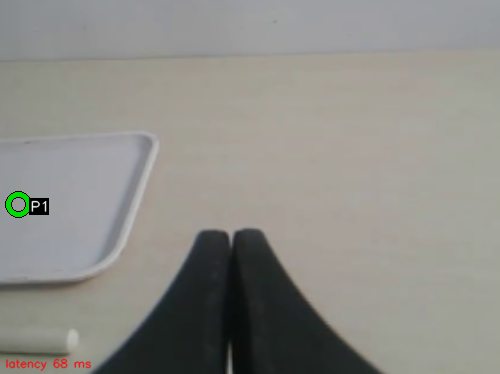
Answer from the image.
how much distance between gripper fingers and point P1 40.7 cm
